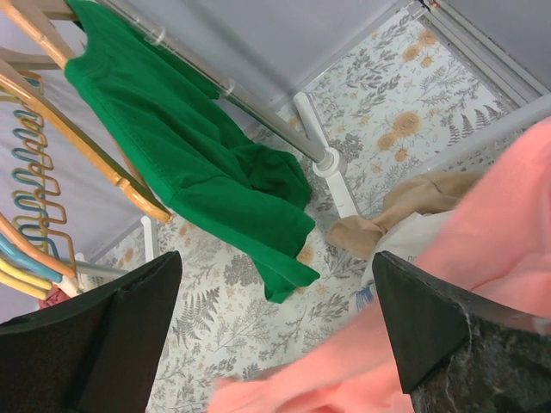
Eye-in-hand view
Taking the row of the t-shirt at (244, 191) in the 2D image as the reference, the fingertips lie below it.
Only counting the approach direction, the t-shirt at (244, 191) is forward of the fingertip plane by 6.9 in.
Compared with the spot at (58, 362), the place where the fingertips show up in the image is higher.
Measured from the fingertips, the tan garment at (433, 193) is 11.0 in away.
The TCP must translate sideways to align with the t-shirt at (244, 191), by 1.5 in left.
